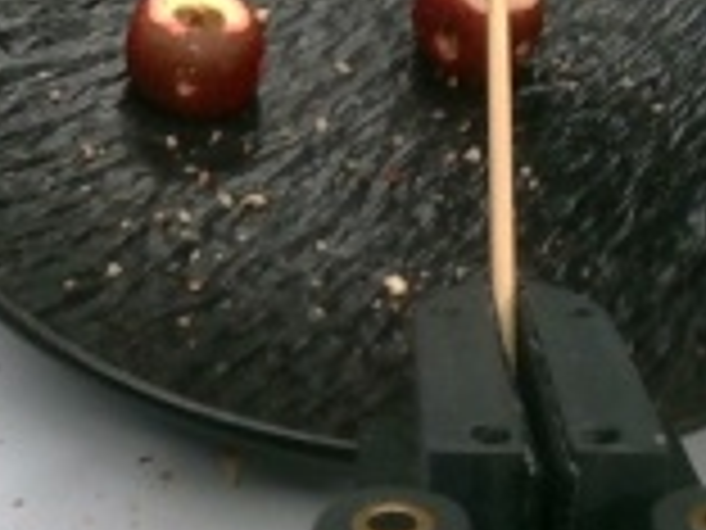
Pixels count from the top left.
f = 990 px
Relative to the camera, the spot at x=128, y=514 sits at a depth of 0.16 m.
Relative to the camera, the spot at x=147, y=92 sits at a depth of 0.21 m.
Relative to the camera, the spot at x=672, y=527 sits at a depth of 0.07 m.
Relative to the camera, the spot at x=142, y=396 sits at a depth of 0.15 m.
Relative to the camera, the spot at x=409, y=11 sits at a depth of 0.26 m.
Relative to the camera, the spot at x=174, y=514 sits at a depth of 0.16 m.
